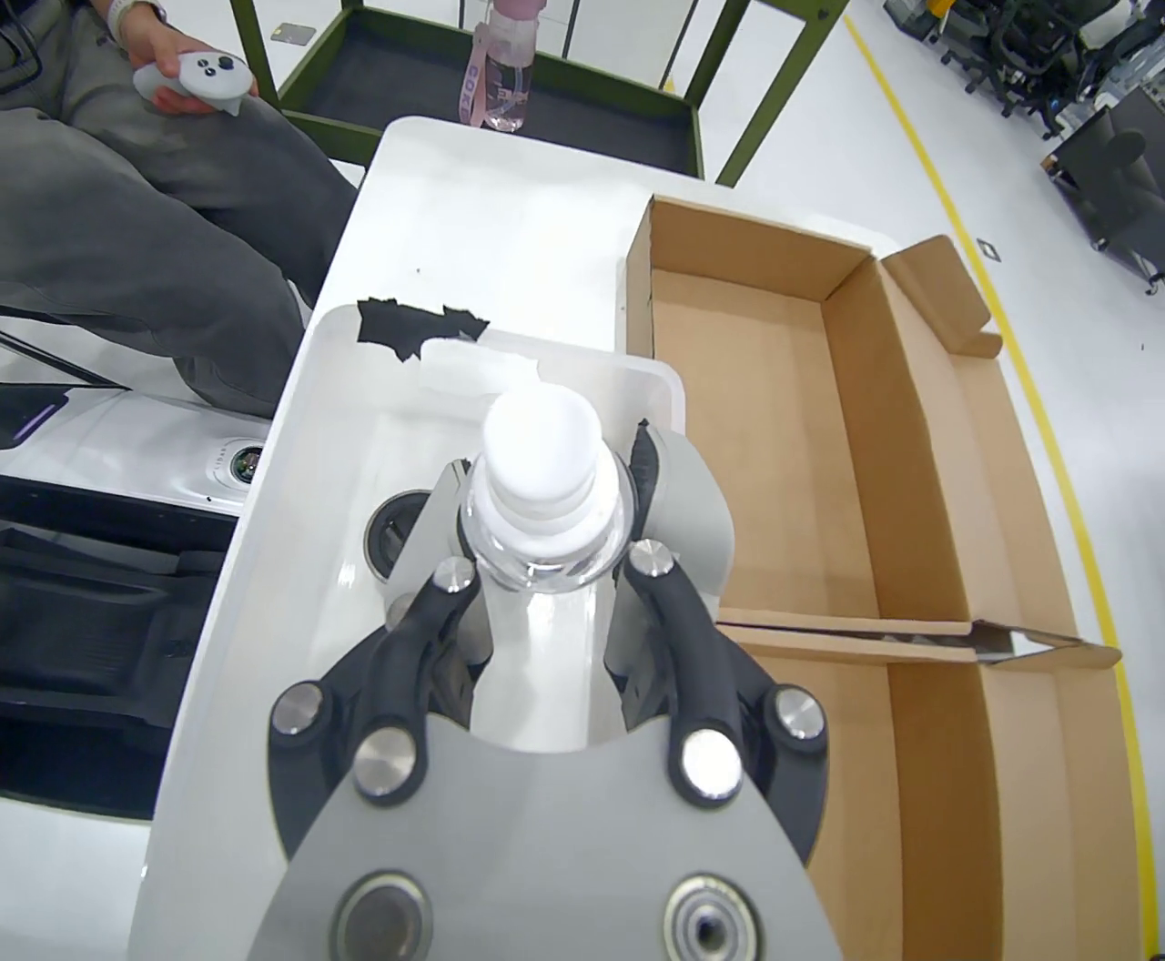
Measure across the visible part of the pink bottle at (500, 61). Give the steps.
Real size ≈ 9.6 cm
Endpoints: (470, 56), (532, 67)
Size in pixels = √((532 − 470)² + (67 − 56)²) = 63 px
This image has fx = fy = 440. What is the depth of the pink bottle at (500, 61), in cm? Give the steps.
Distance = focal length × real size / size in pixels = 440 × 9.6 / 63 = 67.0 cm
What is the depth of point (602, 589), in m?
0.291
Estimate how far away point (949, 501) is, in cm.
29.1
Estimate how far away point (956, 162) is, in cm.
201.0
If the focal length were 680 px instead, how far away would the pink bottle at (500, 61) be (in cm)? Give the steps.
Distance = focal length × real size / size in pixels = 680 × 9.6 / 63 = 103.6 cm
